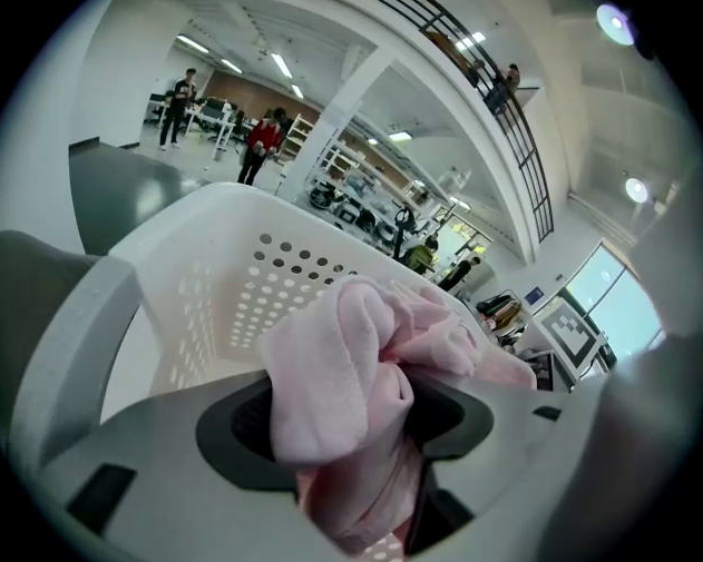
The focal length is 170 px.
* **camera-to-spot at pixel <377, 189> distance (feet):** 6.9
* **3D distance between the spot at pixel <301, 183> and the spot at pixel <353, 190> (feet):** 2.2
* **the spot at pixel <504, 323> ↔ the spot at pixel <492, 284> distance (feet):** 4.2
